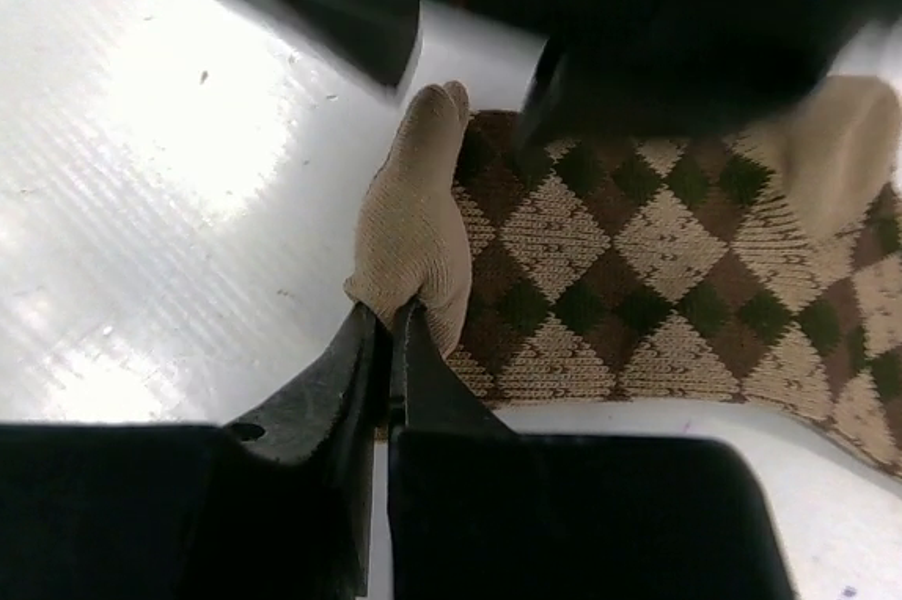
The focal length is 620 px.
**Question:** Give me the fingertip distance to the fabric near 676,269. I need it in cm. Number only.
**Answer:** 7.8

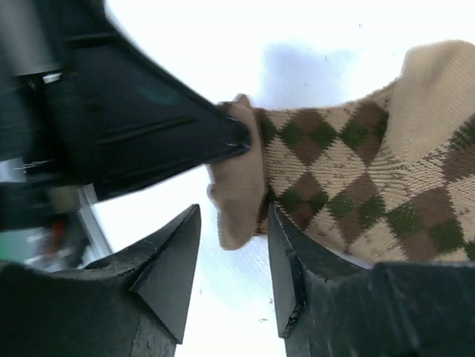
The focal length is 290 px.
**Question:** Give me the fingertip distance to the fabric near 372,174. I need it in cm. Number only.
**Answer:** 7.0

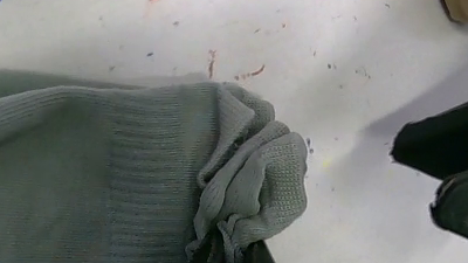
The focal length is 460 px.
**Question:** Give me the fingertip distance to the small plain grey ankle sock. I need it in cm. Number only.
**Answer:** 6.0

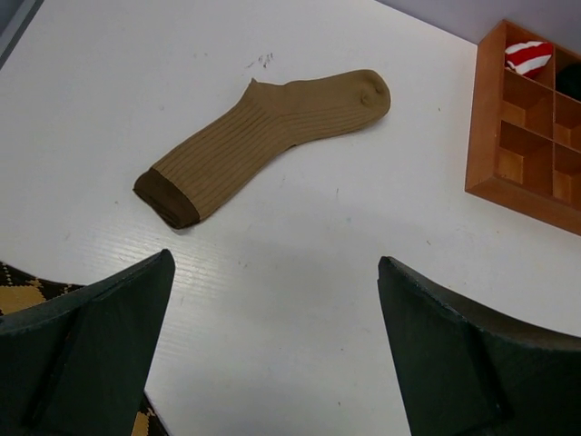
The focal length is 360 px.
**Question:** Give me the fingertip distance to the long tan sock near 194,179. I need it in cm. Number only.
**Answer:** 23.8

